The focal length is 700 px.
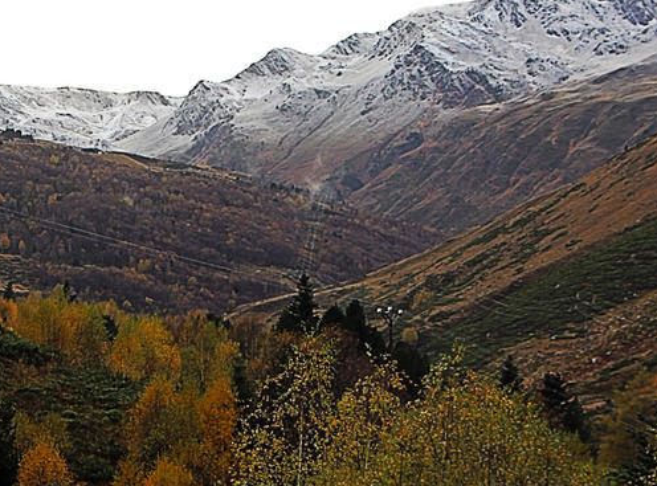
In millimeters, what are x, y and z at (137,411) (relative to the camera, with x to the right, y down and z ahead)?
(-13401, 11822, 48397)

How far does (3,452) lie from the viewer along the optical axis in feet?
115

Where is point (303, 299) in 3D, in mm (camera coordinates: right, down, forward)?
(-1814, 4277, 51707)

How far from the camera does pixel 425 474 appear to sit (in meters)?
15.7

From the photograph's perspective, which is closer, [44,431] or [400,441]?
[400,441]

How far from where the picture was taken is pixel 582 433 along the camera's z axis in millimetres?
61527

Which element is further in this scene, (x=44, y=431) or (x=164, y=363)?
(x=164, y=363)

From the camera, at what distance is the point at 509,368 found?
58.4m

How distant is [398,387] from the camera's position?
2053 centimetres

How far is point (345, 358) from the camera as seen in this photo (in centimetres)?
4454

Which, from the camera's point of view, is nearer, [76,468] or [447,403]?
[447,403]

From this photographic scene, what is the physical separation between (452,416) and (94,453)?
116ft

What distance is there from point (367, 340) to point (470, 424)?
33185mm

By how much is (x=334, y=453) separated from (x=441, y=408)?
365cm

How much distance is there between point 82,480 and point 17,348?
50.4 feet

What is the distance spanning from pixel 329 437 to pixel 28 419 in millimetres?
31575

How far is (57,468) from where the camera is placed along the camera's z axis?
34.6 metres

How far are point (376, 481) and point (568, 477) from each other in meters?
5.51

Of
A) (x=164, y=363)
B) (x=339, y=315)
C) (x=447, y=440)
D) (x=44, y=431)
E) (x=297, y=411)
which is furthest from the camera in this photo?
(x=164, y=363)

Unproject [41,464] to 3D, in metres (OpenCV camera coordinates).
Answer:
(-14.32, 11.08, 34.35)

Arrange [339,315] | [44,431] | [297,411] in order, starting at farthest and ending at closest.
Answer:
[339,315] > [44,431] > [297,411]

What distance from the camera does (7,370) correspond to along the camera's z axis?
165ft

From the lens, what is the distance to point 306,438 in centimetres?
2164
